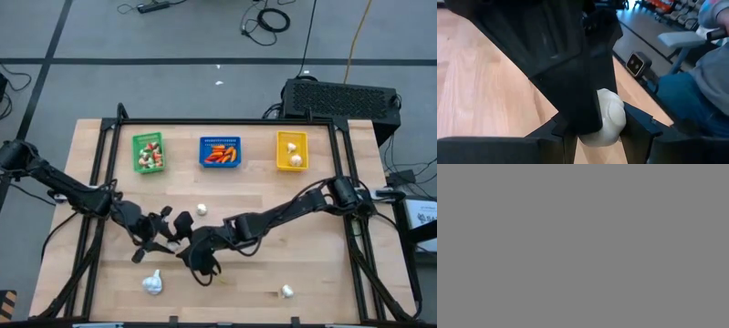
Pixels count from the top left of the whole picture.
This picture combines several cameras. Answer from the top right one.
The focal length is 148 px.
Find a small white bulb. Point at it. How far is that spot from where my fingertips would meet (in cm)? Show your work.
Where the fingertips would meet: pixel (597, 109), depth ≈ 11.0 cm
Small white bulb: pixel (607, 119), depth ≈ 7.8 cm
Forward = object depth − fingertip depth = 7.8 − 11.0 = -3.2 cm
Right of the fingertips ≈ 0.2 cm
Down from the fingertips ≈ 0.0 cm
Distance = √(forward² + right² + down²) = √((-3.2)² + 0.2² + 0.0²) = 3.2 cm
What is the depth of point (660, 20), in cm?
317.8
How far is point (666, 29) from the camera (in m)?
2.94
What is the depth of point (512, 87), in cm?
27.9
